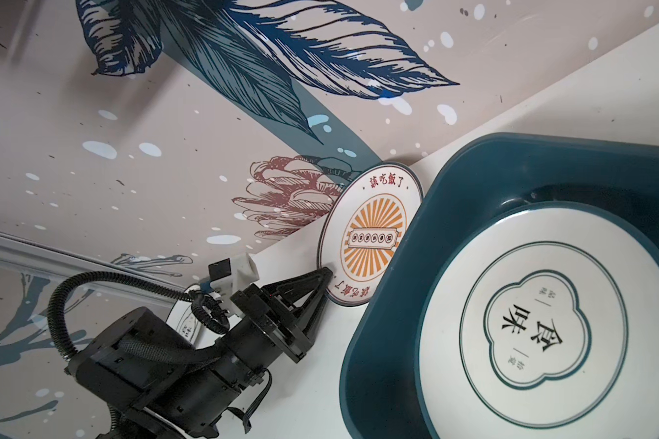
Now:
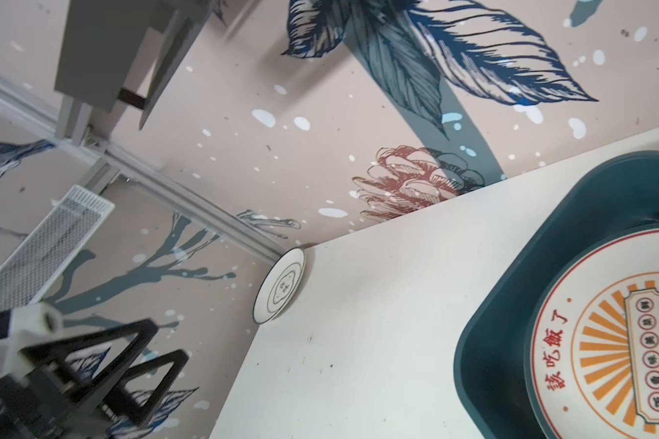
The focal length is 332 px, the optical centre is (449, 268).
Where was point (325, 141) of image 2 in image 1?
[186, 165]
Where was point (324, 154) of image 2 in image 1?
[190, 180]
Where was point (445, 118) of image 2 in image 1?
[311, 121]
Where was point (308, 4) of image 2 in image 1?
[103, 12]
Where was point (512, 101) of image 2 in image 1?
[375, 95]
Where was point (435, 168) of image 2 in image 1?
[319, 175]
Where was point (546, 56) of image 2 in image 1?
[394, 44]
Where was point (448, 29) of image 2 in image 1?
[281, 26]
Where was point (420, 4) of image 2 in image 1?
[239, 1]
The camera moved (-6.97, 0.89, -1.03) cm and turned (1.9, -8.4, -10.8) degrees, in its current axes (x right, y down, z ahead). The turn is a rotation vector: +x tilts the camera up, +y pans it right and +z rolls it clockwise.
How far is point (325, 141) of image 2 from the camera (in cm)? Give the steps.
In image 1: (186, 165)
Lens distortion: small, but non-square pixels can throw off triangulation
Estimated depth ≈ 52.0 cm
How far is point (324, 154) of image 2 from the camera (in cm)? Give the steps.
In image 1: (190, 180)
Lens distortion: small, but non-square pixels can throw off triangulation
Estimated depth ≈ 54.4 cm
